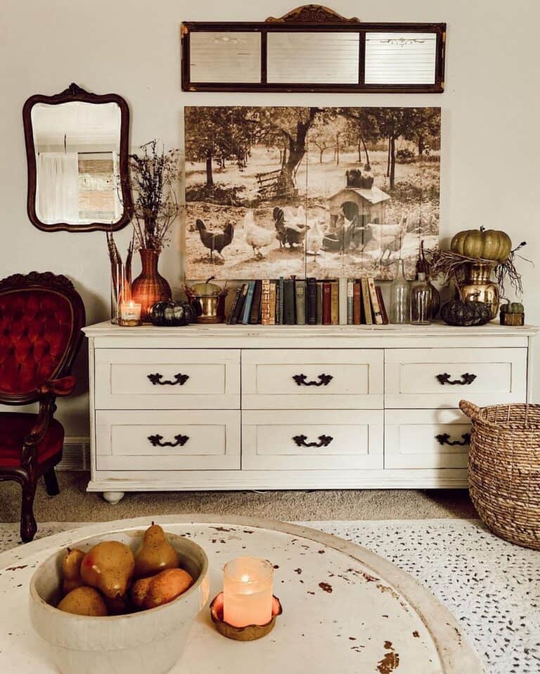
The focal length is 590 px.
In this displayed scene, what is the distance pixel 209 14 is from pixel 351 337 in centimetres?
188

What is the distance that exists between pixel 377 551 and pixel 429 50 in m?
2.54

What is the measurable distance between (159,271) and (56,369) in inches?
31.6

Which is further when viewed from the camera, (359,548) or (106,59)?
(106,59)

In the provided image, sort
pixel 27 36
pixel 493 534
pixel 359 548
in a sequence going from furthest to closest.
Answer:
pixel 27 36 → pixel 493 534 → pixel 359 548

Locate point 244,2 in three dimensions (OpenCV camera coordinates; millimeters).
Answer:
(-135, -1762, 3121)

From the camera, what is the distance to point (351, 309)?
3043 mm

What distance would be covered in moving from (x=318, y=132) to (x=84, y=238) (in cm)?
138

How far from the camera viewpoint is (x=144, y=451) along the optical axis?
2.77 m

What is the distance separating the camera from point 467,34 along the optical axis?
3152 millimetres

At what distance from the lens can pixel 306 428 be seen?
2764 millimetres

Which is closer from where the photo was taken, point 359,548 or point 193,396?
point 359,548

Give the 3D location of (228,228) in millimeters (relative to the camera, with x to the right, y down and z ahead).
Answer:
(-226, -584, 3197)

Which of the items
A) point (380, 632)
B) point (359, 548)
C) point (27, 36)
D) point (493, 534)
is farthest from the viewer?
point (27, 36)

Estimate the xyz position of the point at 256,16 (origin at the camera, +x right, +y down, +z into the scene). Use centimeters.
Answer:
(-7, -169, 313)

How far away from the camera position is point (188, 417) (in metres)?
2.76

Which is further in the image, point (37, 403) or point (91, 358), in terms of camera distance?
point (37, 403)

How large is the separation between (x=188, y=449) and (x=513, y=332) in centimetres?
160

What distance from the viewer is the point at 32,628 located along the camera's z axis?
0.92m

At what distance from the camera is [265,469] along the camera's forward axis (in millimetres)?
2773

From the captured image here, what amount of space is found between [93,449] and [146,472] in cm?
27

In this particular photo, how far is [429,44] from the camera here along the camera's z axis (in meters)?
3.14

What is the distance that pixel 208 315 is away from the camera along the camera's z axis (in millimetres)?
3020
